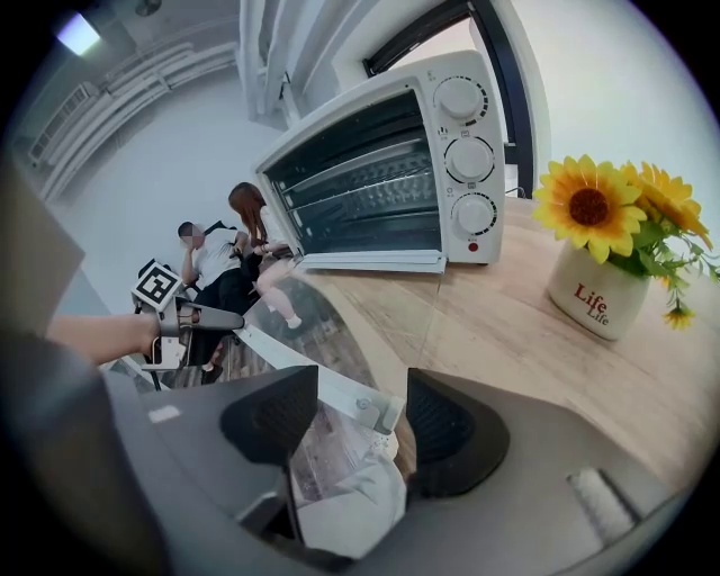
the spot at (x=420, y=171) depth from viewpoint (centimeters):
18
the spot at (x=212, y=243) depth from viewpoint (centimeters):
128
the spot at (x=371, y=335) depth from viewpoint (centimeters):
20
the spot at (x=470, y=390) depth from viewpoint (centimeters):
6
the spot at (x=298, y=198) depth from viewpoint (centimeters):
33
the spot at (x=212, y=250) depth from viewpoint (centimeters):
127
